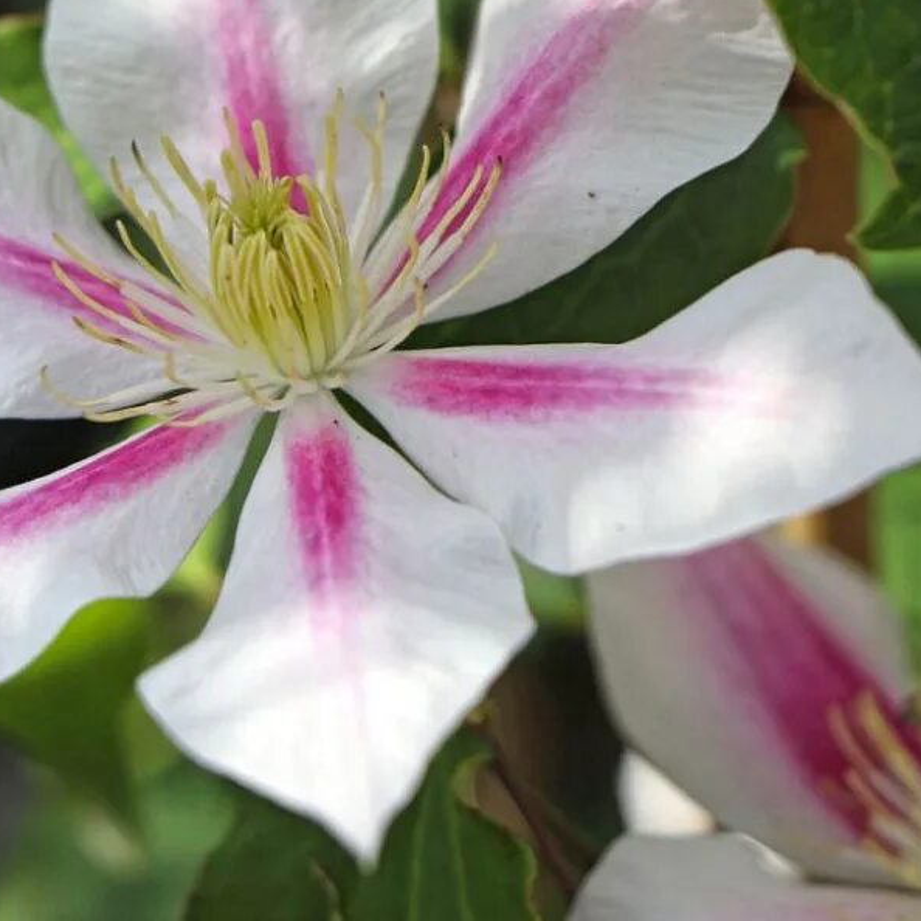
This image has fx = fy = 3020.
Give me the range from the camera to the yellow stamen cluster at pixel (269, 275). about 31.4 cm
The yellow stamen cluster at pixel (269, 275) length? about 5.0 cm
